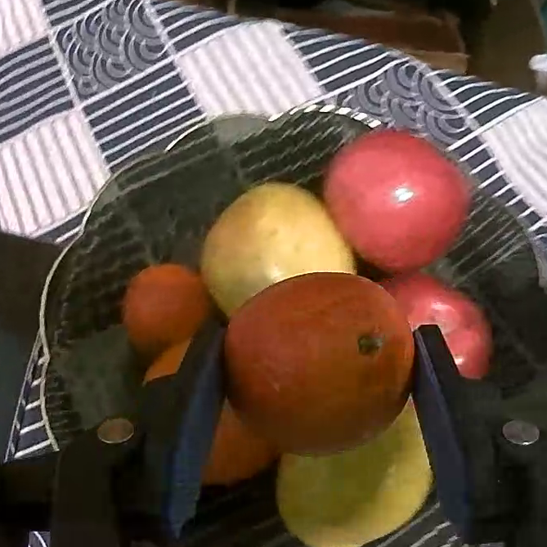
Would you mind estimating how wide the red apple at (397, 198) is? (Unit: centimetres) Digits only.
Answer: 6.9
